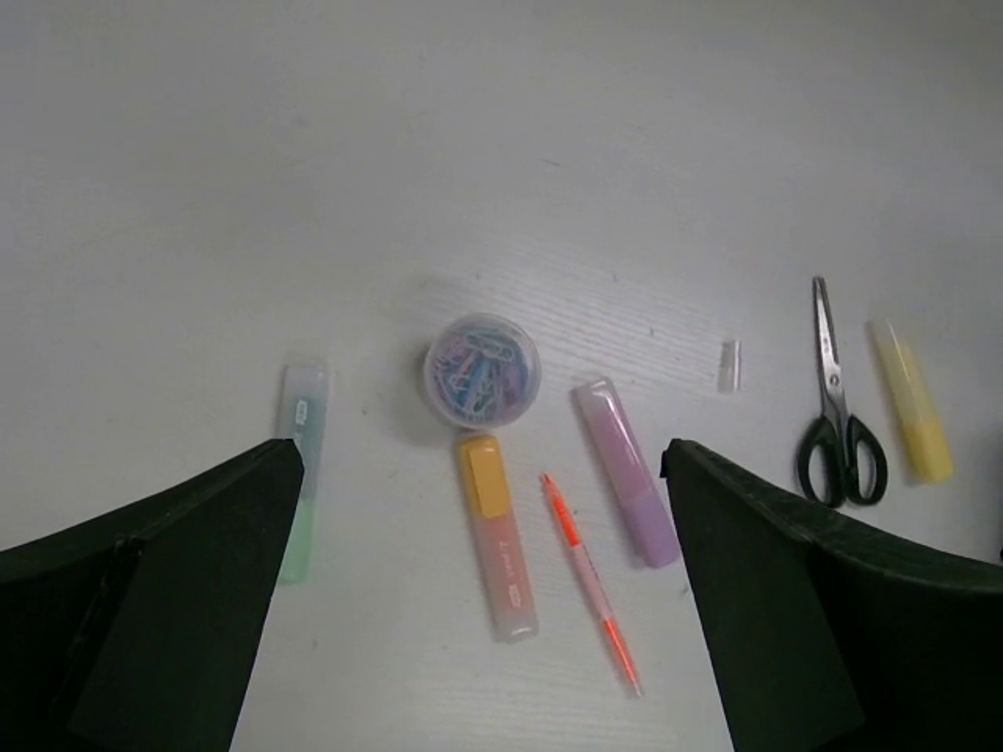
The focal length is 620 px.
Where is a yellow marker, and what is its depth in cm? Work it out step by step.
Pixel: (925, 437)
Opposite edges: (885, 320), (939, 482)
Apparent size = √((939 - 885)² + (482 - 320)²) = 171 px
Real size ≈ 11.5 cm
Distance from the camera = focal length × real size / apparent size = 620 × 11.5 / 171 = 41.7 cm
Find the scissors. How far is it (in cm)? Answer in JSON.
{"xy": [837, 434], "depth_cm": 40.8}
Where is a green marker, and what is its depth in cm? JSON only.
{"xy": [304, 384], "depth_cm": 33.2}
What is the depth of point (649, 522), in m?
0.364
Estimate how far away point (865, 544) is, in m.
0.082
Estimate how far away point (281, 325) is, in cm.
33.7
